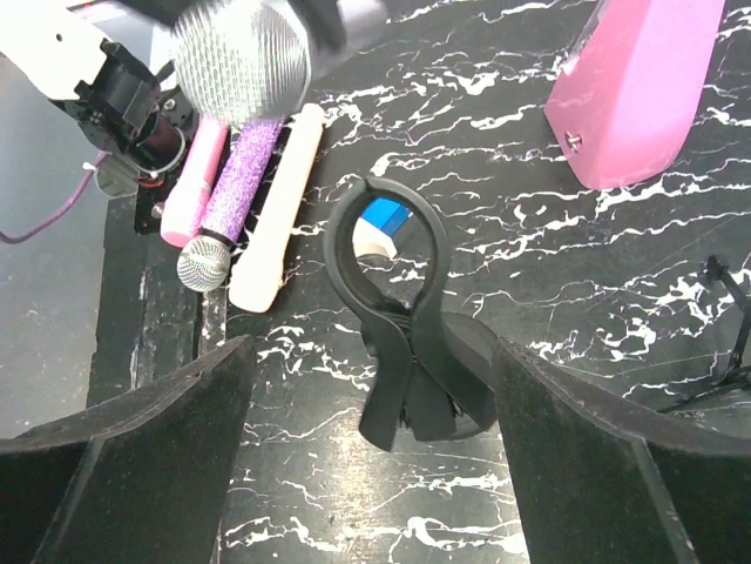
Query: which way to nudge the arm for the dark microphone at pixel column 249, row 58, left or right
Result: left
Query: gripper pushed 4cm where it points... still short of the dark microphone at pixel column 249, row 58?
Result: yes
